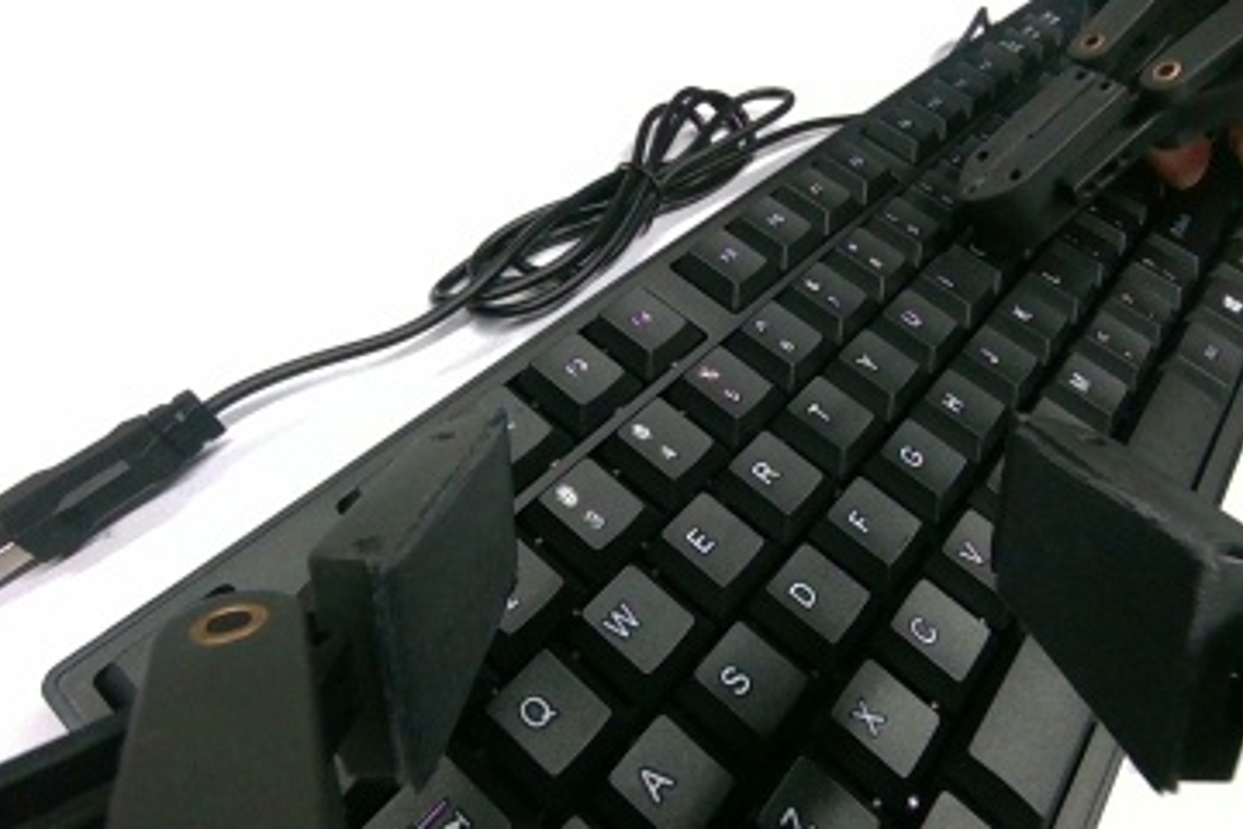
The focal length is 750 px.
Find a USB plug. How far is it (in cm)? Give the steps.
Location: (56, 509)
Endpoints: (63, 465), (99, 528)
Size in pixels = √((99 - 63)² + (528 - 465)²) = 73 px
Real size ≈ 1.3 cm
Distance = focal length · real size / size in pixels = 750 · 1.3 / 73 = 13.4 cm
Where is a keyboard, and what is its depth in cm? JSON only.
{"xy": [768, 664], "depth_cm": 11.5}
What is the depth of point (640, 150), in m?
0.204
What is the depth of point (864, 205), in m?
0.193
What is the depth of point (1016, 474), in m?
0.091
